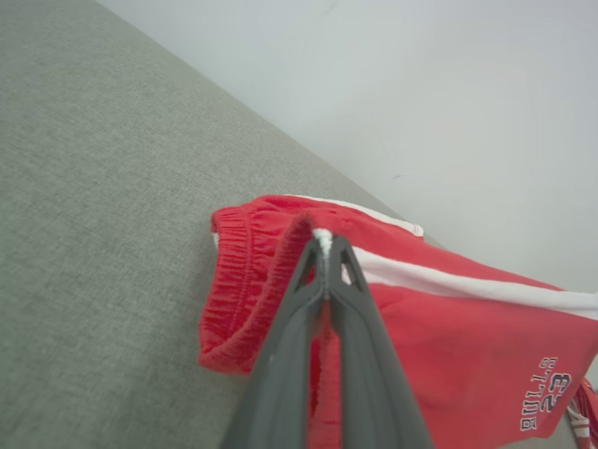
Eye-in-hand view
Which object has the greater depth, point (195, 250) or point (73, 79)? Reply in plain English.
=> Point (73, 79) is further away.
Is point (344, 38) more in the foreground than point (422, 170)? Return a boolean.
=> True
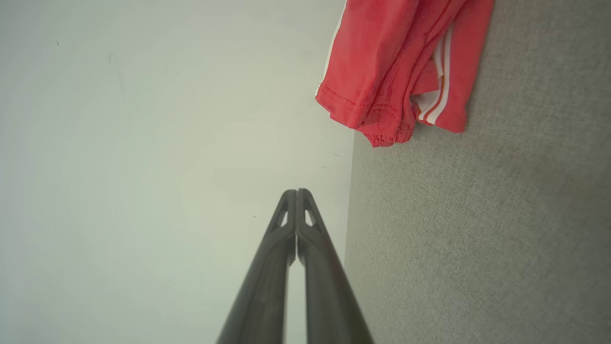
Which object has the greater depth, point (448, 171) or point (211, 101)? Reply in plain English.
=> Point (211, 101) is further away.
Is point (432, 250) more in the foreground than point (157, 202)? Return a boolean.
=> True
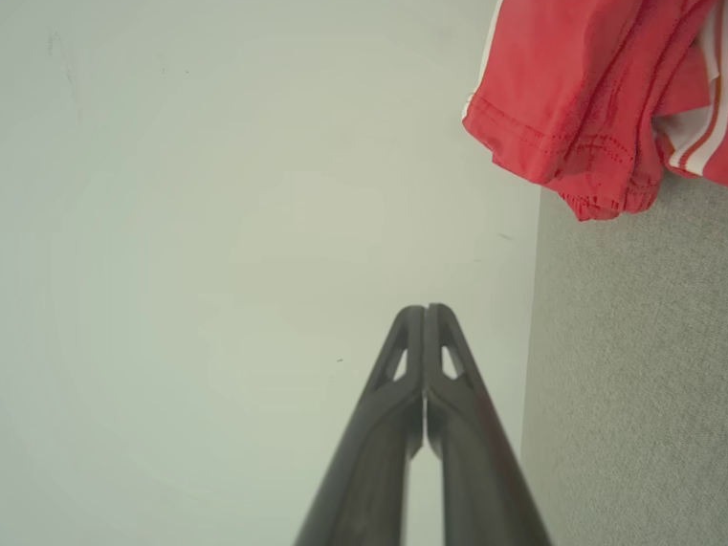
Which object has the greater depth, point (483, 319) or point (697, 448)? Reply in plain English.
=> Point (483, 319) is further away.
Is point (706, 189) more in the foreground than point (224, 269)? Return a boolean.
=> True
